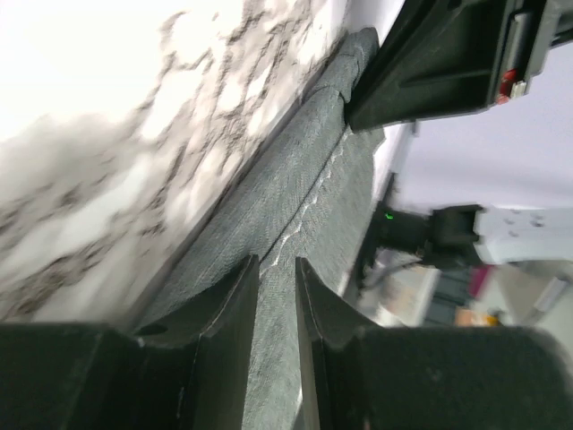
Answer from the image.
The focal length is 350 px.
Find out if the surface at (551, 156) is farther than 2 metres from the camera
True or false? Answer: false
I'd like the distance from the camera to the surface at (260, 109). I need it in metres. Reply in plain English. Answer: The depth of the surface at (260, 109) is 0.138 metres.
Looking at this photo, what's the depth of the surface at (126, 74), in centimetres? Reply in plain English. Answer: The camera sees the surface at (126, 74) at a depth of 7.8 centimetres.
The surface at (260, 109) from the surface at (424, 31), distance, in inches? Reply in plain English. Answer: The estimated distance from the surface at (424, 31) to the surface at (260, 109) is 4.3 inches.
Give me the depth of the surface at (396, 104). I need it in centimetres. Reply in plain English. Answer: The camera sees the surface at (396, 104) at a depth of 21.2 centimetres.
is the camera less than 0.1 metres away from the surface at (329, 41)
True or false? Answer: false
